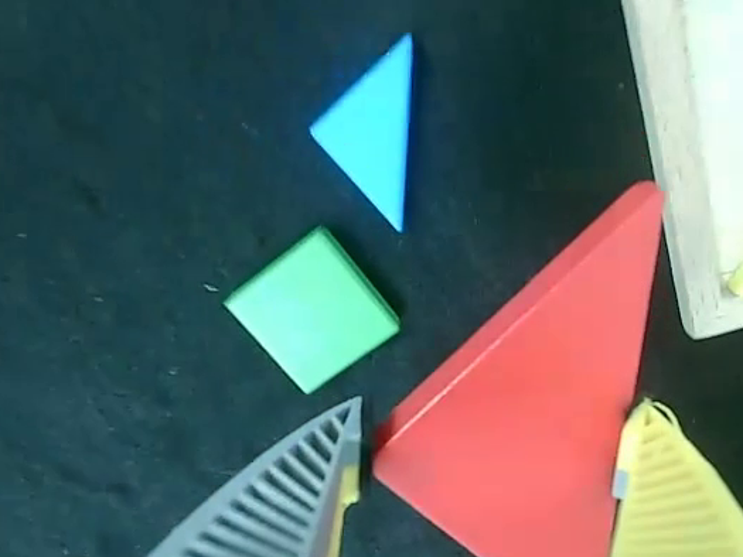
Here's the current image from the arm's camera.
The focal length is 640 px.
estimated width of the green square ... 3.6cm
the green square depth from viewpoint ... 17.8cm
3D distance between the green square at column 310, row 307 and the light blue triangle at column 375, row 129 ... 5.1cm
